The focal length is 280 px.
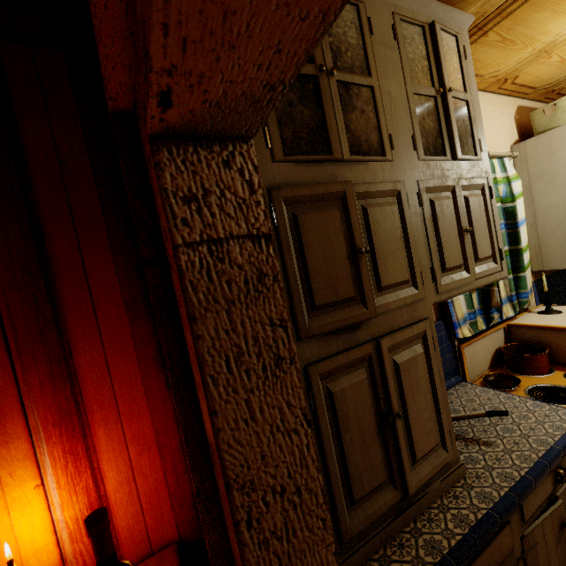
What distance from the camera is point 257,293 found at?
25.2 inches

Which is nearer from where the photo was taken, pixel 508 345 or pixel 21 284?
pixel 21 284

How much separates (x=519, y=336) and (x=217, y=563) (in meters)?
2.47

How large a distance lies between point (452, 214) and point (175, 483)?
1633mm

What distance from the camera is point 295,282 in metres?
0.88

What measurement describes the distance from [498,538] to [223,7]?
1615 millimetres

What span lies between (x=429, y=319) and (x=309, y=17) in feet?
3.58

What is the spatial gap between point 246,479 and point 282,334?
0.32 meters

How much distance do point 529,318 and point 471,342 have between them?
66 cm

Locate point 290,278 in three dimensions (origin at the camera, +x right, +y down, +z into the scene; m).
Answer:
(0.02, -0.01, 0.87)

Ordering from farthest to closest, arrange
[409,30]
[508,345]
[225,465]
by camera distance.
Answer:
[508,345], [409,30], [225,465]

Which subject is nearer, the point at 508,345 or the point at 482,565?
the point at 482,565

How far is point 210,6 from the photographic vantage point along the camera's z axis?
32 centimetres

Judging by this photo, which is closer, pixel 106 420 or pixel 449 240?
pixel 106 420

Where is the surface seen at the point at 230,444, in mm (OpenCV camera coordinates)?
(-111, 340, 596)

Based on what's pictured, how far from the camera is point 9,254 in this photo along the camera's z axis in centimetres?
97

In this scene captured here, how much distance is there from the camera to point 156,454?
1.14 m

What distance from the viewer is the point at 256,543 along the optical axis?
2.00 feet

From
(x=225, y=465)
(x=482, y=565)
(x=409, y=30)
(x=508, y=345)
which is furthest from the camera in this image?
(x=508, y=345)

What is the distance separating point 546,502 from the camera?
3.96 ft

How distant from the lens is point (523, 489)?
108cm

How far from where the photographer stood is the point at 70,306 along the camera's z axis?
3.40 feet

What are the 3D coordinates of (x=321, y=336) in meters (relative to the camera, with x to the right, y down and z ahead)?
(0.13, 0.17, 0.92)
